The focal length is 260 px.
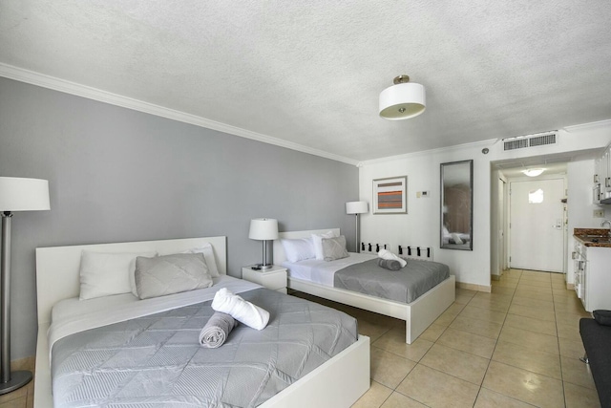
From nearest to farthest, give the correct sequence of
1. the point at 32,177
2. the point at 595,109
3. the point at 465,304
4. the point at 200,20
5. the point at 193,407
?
the point at 193,407 < the point at 200,20 < the point at 32,177 < the point at 595,109 < the point at 465,304

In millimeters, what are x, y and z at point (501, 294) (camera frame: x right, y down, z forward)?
(3175, 1468, 4215)

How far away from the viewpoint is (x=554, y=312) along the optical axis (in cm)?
345

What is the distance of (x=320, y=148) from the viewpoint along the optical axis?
15.6ft

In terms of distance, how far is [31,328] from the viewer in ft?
7.29

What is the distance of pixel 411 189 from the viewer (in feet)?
16.8

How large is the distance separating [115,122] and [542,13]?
11.6ft

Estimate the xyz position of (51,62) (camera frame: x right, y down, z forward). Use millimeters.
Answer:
(-2016, -1120, 2064)

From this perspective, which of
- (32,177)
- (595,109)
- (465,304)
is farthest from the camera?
(465,304)

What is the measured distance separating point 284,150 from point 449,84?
258 centimetres

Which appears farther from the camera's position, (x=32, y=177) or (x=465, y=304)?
(x=465, y=304)

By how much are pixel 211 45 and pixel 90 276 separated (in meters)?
2.20

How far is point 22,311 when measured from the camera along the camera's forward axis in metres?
2.19

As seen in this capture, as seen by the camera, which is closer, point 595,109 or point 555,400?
point 555,400

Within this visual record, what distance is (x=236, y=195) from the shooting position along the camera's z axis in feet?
11.9

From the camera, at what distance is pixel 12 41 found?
1.82m

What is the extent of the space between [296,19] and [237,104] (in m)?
1.42

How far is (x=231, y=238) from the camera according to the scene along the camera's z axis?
3566 mm

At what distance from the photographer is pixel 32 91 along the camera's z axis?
225 cm

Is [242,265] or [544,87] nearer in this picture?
[544,87]

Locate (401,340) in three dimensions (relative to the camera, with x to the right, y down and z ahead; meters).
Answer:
(1.02, 1.46, 2.78)

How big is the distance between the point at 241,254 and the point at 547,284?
553 cm

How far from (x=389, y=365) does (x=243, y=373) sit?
1.64m
